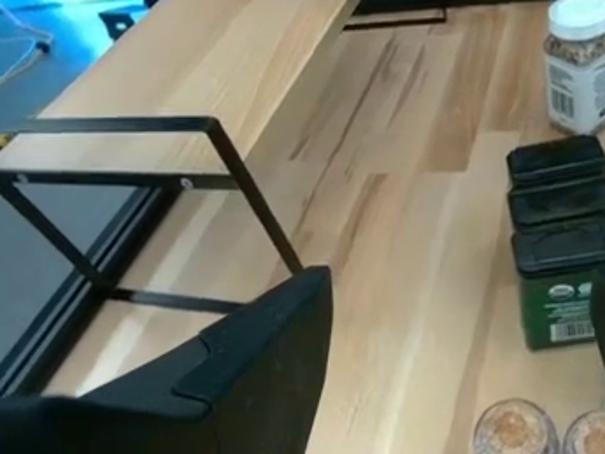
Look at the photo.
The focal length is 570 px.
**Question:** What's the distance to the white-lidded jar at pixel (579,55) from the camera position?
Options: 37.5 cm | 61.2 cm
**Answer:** 37.5 cm

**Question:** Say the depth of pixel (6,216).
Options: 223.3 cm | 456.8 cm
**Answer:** 223.3 cm

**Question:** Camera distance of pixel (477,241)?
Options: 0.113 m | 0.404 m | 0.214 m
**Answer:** 0.404 m

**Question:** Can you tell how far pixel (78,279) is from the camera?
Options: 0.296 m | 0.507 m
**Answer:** 0.507 m

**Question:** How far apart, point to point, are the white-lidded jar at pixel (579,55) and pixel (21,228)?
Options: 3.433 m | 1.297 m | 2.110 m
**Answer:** 2.110 m

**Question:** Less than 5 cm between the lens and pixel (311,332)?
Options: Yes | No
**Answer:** No

